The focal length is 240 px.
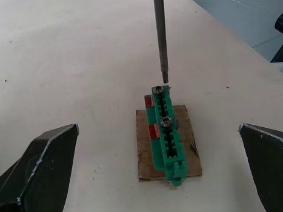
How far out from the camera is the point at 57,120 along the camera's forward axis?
0.131 metres

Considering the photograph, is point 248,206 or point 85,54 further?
point 85,54

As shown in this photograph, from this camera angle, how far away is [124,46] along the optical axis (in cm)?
17.2

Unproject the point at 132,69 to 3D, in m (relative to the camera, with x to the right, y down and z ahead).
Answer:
(-0.006, -0.023, 0.154)

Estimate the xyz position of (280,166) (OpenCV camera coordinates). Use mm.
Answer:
(43, 19, 73)

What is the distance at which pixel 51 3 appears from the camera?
23.2cm

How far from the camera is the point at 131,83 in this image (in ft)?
0.479

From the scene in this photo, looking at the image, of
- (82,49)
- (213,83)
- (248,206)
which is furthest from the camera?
(82,49)

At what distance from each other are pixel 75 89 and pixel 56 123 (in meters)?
0.027

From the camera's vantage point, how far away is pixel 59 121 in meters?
0.131

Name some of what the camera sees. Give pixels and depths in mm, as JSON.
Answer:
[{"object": "small green block", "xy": [166, 133], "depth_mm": 105}]

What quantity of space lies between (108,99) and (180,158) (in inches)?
2.44

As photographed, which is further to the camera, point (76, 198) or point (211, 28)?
point (211, 28)

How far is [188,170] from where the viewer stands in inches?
4.04

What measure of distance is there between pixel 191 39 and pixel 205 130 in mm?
79

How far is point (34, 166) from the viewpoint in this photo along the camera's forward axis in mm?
64

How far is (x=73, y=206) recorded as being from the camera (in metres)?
0.098

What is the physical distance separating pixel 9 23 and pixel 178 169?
20.4 centimetres
